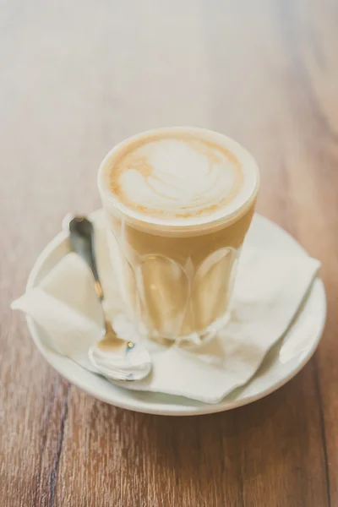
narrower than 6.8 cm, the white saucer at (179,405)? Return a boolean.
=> False
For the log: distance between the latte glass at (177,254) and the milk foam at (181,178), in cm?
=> 3.7 cm.
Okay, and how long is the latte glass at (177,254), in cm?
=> 10.3 cm.
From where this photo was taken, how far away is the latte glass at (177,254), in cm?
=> 35.2 cm.
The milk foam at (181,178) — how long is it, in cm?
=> 7.1 cm.
